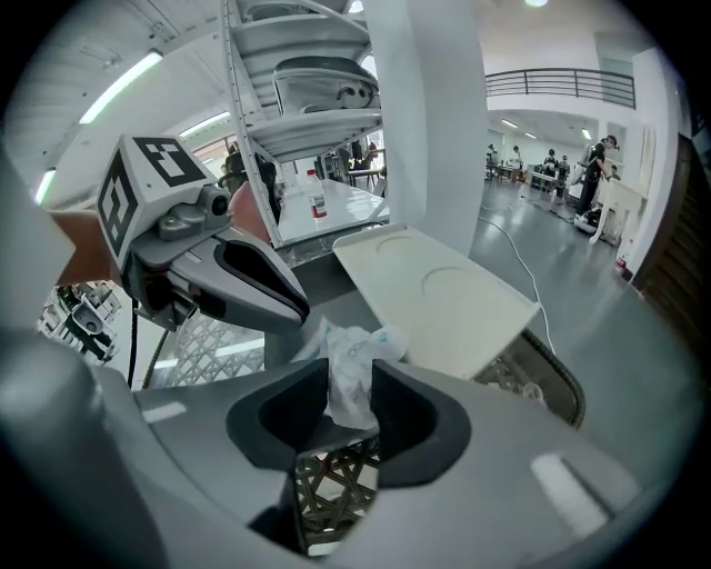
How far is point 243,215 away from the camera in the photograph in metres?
0.869

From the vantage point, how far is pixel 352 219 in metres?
0.832

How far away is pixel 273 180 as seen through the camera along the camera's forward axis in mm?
1337

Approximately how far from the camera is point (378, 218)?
77.9cm

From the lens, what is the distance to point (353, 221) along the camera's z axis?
0.802 meters
